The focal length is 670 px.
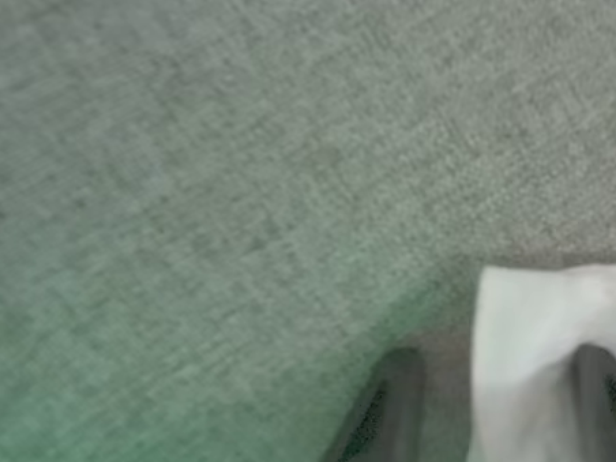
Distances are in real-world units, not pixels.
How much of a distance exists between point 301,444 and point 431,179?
0.137 feet

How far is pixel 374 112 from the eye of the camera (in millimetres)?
97

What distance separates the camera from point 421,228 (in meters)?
0.099

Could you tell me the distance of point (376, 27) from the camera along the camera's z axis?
3.82 inches

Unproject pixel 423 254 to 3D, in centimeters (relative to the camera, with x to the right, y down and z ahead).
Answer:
(1.6, 0.3, 9.9)

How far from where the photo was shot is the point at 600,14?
0.326ft

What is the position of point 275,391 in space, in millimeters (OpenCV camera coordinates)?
(-4, 22, 97)

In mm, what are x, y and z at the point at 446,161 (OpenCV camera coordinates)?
(20, -10, 98)

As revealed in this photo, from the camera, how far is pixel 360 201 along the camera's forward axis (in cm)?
9.8

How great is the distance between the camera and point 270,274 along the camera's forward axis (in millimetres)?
97

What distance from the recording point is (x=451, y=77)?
98 mm

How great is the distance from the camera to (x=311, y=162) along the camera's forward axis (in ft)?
0.317

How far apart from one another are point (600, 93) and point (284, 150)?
5.0 cm

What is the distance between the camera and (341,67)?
0.097 metres

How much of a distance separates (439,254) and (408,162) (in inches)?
0.56
